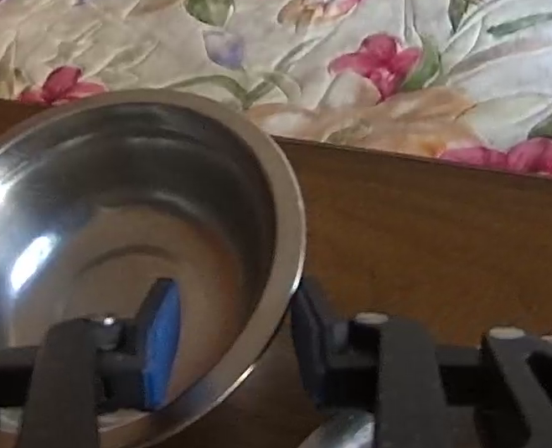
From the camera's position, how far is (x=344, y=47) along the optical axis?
0.708 meters

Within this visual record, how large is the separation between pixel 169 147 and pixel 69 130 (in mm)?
34

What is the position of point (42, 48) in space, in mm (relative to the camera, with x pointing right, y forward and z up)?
(-323, 793, 238)

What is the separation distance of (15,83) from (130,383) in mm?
764

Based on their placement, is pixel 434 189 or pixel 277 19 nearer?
pixel 434 189

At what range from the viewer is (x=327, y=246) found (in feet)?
0.698

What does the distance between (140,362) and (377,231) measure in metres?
0.130

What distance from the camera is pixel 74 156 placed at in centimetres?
19.3

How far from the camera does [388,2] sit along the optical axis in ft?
2.456

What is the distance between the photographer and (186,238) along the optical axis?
7.23 inches

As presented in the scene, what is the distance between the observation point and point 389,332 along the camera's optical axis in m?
0.097

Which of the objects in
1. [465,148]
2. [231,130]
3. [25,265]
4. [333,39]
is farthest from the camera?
[333,39]

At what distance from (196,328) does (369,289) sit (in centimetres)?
6.3

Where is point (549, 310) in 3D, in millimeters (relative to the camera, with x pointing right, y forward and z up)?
(87, 184, -29)

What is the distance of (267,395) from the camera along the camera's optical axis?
18.0 cm

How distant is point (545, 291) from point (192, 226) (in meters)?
0.114

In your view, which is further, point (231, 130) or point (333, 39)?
point (333, 39)

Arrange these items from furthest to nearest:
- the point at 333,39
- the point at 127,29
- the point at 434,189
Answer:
the point at 127,29 → the point at 333,39 → the point at 434,189

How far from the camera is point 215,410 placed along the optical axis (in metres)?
0.181

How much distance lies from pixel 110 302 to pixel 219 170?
5.2 cm

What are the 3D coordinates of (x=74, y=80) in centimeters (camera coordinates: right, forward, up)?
(-25.8, 75.0, 18.0)

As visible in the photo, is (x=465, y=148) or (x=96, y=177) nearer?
(x=96, y=177)

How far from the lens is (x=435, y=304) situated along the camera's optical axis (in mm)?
193
